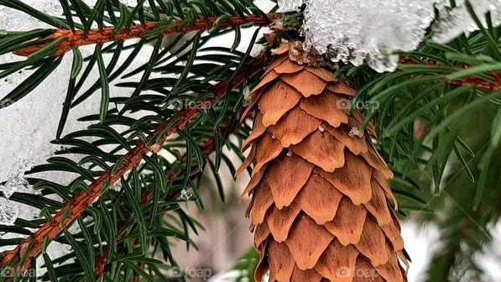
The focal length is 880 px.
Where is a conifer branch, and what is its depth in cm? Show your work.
Position in the image: (116, 174)
Edge pixels: (2, 268), (262, 55)
Size in pixels = sqrt((262 - 2)^2 + (268 - 55)^2) = 336 px
Actual size: about 7.8 cm
Distance from the camera = focal length * actual size / size in pixels = 880 * 7.8 / 336 = 20.4 cm
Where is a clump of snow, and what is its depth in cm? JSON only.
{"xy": [16, 154], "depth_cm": 21.5}
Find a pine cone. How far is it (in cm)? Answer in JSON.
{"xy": [330, 272], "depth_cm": 18.9}
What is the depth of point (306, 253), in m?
0.19
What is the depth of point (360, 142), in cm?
19.8
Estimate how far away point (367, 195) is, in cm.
19.3
